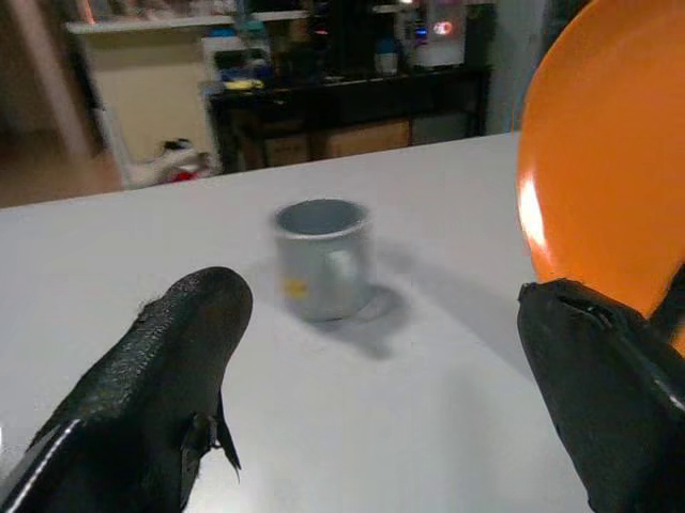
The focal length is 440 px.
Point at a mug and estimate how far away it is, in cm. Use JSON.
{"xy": [318, 257], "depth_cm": 32.0}
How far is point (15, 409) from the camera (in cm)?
28.5
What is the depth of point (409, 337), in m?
0.33
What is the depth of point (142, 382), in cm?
6.1
